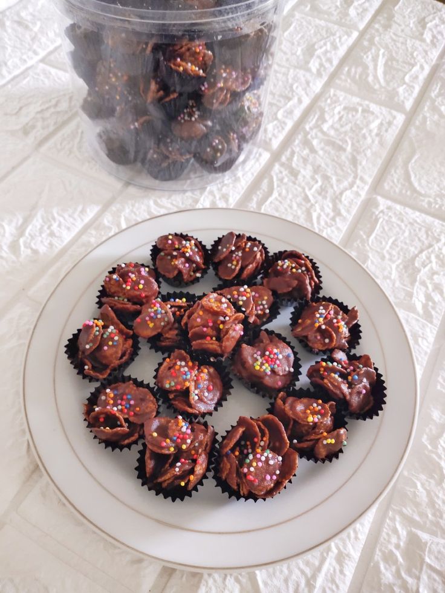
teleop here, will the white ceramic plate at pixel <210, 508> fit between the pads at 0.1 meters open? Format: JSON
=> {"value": false}
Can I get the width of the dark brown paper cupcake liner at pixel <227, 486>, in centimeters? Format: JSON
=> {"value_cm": 4}
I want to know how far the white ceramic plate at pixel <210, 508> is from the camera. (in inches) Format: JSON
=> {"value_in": 16}
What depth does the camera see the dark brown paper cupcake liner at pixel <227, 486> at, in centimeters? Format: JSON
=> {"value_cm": 41}
